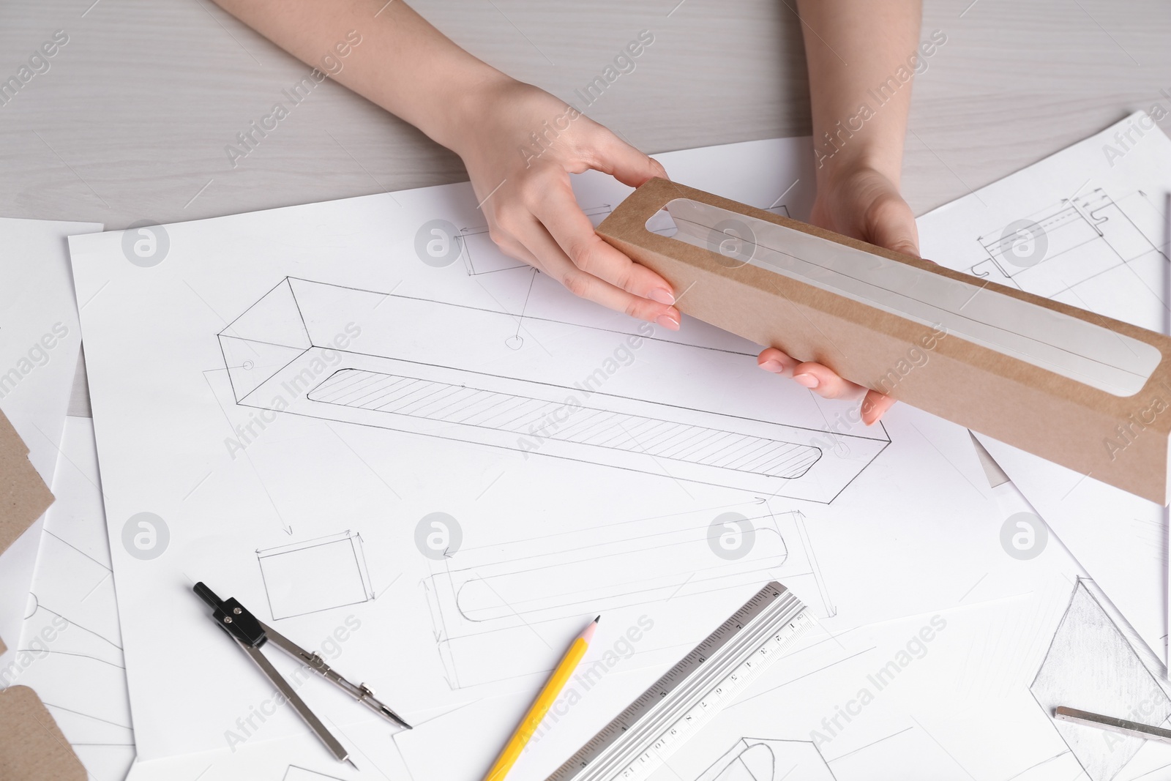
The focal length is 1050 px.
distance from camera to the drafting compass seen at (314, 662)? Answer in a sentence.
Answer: The camera is 49.7cm from the drafting compass seen at (314, 662).
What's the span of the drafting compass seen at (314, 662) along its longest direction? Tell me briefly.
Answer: 12.3cm end to end.
